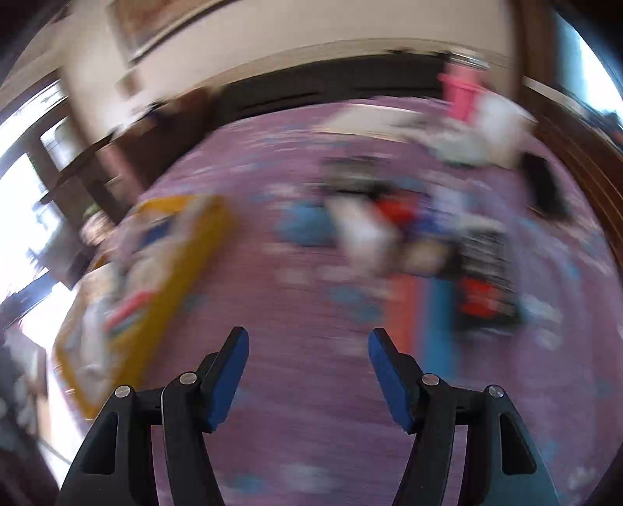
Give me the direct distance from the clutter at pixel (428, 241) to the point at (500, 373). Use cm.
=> Roughly 12.3 cm
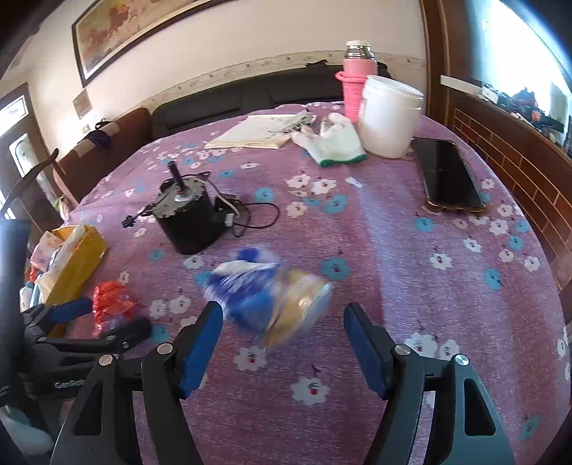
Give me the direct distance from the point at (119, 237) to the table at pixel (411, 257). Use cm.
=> Roughly 34.8 cm
